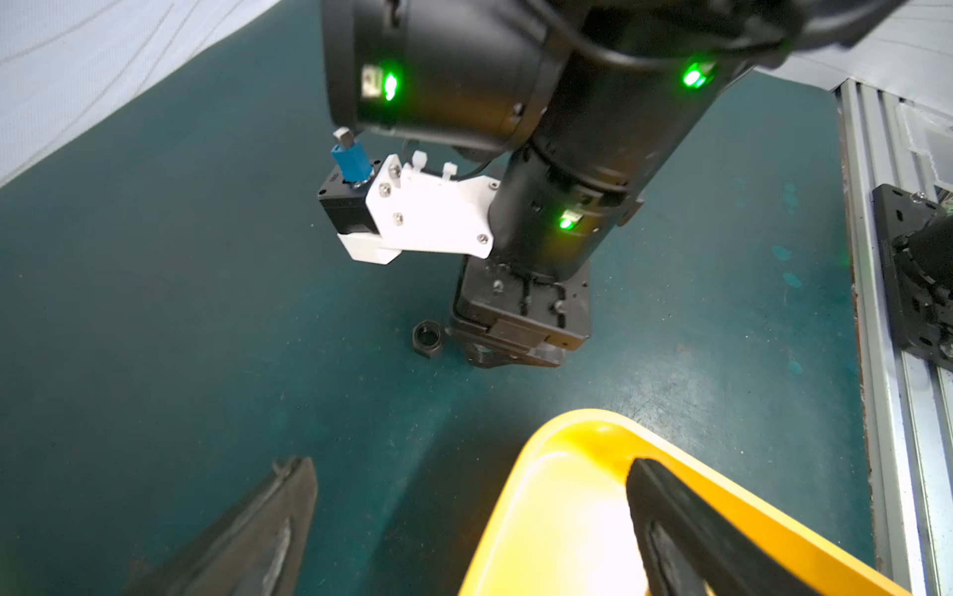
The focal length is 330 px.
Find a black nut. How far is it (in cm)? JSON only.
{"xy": [428, 332], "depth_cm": 25.5}
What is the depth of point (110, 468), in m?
0.204
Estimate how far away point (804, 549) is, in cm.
17.5
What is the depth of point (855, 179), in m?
0.379
